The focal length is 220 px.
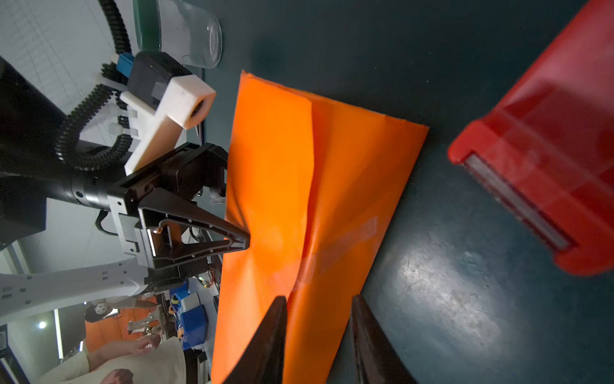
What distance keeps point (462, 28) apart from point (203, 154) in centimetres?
23.2

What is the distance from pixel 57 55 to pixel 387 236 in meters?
0.784

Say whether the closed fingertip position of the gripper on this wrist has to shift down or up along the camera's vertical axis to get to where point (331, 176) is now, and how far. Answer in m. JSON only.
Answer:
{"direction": "up", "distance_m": 0.057}

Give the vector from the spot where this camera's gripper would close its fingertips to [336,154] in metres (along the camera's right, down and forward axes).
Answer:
(0.014, -0.068, 0.017)

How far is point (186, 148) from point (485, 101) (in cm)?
24.9

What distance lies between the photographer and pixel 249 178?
0.173 metres

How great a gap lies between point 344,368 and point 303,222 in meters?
0.177

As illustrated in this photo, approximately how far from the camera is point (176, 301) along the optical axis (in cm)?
74.2

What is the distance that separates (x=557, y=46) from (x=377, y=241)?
0.126m

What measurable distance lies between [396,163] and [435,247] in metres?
0.060

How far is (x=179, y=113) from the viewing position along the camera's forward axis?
0.164 m

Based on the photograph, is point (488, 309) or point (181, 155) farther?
point (181, 155)

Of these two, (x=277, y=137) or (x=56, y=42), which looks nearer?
(x=277, y=137)

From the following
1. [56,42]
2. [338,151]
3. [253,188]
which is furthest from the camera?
[56,42]

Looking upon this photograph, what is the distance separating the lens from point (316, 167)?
0.376ft

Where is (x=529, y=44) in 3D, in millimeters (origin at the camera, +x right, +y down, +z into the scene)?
(107, -66, 104)

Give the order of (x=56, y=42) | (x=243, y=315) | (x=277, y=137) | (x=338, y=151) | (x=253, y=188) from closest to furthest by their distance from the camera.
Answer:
(x=338, y=151), (x=277, y=137), (x=253, y=188), (x=243, y=315), (x=56, y=42)

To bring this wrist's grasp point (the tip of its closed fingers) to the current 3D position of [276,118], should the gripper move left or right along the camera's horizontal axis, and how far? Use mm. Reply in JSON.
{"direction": "left", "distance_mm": 21}

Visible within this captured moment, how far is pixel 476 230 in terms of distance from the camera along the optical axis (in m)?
0.124

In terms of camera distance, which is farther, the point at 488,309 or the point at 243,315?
the point at 243,315

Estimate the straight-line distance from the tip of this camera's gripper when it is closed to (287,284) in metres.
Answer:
0.049

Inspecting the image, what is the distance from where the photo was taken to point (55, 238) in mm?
630

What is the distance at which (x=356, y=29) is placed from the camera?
0.175 m

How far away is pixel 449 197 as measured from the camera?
0.134 meters

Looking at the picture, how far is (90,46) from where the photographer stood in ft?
1.668

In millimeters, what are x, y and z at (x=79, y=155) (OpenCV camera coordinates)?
(-194, -27, 181)

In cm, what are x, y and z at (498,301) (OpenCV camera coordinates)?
(10.4, 5.7, 11.8)
